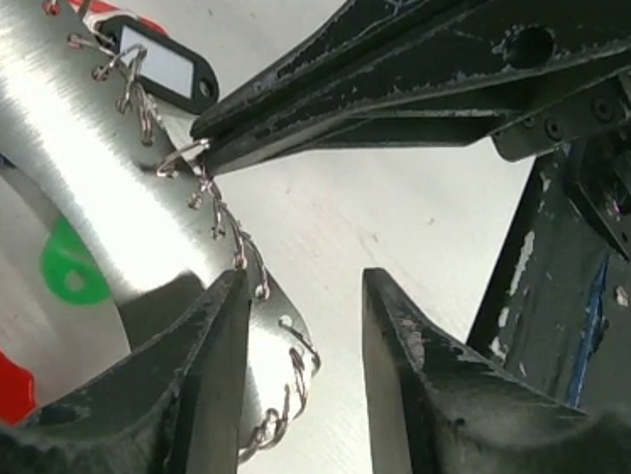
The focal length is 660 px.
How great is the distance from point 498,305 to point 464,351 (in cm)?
22.5

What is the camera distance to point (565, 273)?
35.8 cm

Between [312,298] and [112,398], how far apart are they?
0.518 feet

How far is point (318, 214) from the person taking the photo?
24.9 cm

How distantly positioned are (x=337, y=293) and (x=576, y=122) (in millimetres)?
114

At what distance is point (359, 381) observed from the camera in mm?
241

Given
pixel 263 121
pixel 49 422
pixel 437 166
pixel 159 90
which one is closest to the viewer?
pixel 49 422

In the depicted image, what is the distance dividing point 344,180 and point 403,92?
132 millimetres

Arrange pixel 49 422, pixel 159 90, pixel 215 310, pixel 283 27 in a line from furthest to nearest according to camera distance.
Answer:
pixel 283 27 > pixel 159 90 > pixel 215 310 > pixel 49 422

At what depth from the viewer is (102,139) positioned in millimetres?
156

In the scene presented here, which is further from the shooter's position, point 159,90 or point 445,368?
point 159,90

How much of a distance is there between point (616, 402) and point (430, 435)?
1.057 feet

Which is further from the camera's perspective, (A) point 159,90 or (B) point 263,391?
(A) point 159,90

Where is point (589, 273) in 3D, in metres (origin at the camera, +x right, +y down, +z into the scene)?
(0.155, 0.020, 0.375)

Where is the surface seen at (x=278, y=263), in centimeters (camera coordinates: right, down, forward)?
(-1.3, 0.9, 23.0)

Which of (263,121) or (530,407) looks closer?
(530,407)

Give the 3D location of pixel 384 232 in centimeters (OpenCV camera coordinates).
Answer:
(2.8, -0.2, 27.1)

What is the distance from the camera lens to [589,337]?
1.148 feet

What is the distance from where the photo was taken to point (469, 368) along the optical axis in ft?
0.296

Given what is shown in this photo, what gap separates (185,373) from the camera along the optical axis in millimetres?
88

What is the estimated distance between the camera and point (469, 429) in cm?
6.3

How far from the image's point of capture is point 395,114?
146mm

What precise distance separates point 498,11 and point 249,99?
56mm
